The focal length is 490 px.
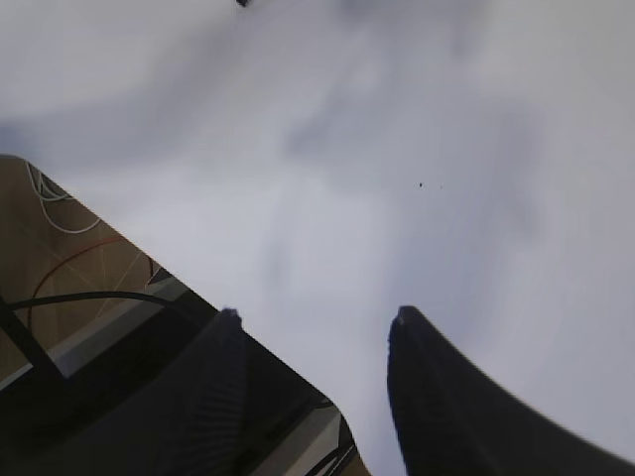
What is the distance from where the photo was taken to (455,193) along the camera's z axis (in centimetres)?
33.2

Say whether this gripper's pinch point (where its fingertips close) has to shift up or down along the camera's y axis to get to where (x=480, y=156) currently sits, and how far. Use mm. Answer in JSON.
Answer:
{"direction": "up", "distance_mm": 68}

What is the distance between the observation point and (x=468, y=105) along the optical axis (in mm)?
335

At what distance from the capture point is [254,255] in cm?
35.7

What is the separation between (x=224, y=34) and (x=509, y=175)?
0.234 meters

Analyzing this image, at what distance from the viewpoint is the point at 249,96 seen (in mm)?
367

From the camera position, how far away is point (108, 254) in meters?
1.260

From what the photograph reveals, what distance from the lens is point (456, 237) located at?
32.9cm

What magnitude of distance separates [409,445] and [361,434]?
25.2 cm

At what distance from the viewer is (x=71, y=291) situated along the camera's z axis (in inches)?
50.36

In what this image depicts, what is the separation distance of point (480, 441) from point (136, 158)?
1.200 ft

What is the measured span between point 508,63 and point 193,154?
234 mm

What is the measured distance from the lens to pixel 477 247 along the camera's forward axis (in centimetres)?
32.6

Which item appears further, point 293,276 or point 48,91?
point 48,91

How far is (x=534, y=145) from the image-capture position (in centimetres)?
32.4

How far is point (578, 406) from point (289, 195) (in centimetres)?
23.3

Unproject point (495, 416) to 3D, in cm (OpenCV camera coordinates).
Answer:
(2.6, 2.9, 7.3)

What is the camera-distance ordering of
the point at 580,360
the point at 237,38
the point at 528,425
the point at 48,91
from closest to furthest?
the point at 528,425, the point at 580,360, the point at 237,38, the point at 48,91

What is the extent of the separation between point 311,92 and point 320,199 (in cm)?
8.0

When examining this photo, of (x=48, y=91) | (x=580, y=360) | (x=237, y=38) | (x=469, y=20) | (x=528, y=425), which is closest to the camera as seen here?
(x=528, y=425)

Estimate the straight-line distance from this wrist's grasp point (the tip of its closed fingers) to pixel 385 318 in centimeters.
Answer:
22.3

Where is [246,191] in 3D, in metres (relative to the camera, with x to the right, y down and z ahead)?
(-0.054, -0.020, 0.362)

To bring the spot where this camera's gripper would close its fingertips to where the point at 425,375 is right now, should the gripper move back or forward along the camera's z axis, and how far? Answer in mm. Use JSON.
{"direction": "back", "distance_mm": 33}

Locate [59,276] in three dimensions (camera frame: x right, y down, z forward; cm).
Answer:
(-68.5, 15.0, 129.2)

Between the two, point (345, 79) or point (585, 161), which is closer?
point (585, 161)

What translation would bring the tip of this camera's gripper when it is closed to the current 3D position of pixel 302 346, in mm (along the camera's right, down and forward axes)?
(-11, 65, 224)
